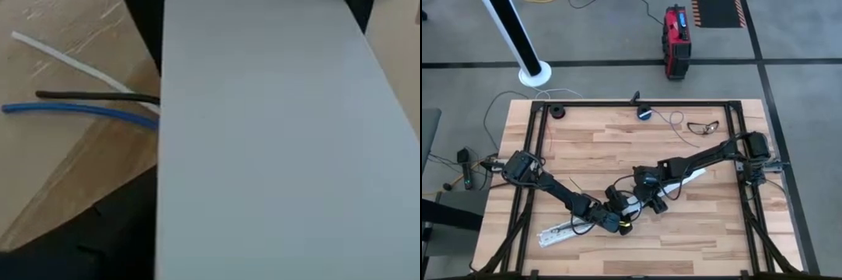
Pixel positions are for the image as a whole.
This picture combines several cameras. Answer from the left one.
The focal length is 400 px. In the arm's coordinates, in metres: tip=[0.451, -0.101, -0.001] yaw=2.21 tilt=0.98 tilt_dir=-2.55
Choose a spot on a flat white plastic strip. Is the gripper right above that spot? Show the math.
Flat white plastic strip: pixel (282, 128)
Spot straight below the gripper: (285, 174)
Offset right in the image ≈ -0.006 m
Offset up in the image ≈ -0.006 m (measured parallel to the ground, though from here the point appears above the landing spot)
Image right, in the arm's axes = (cos(yaw), sin(yaw)) = (cos(2.21), sin(2.21)) = (-0.597, 0.803)
Image up, in the arm's axes = (-sin(yaw), cos(yaw)) = (-0.803, -0.597)
Move = offset right · image right + offset up · image up = -0.006 · (-0.597, 0.803) + (-0.006) · (-0.803, -0.597) = (0.008, -0.001) m
New position = tip + move = (0.451, -0.101) + (0.008, -0.001) = (0.459, -0.102) m
Distance to move = √(0.008² + (-0.001)²) = 0.008 m
Lined up (within 0.02 m)? 0.008 < 0.02, so yes
